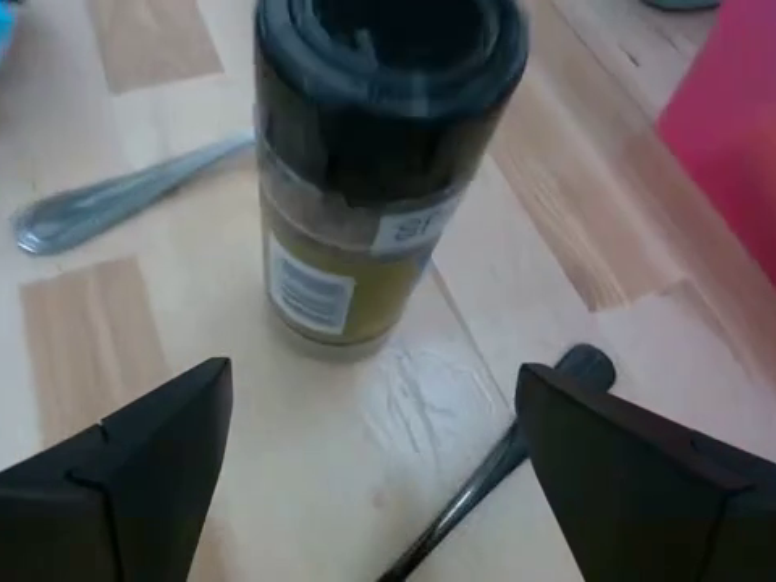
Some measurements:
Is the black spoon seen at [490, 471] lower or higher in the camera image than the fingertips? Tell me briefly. In the camera image, the black spoon seen at [490, 471] appears lower than the fingertips.
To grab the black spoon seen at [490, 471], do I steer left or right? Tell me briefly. right
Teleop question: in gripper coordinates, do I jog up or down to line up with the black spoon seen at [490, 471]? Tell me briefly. Move the gripper down.
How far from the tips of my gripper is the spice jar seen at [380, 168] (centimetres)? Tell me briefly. Something like 4.7 cm.
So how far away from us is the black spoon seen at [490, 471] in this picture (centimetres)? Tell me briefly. About 15.3 cm.
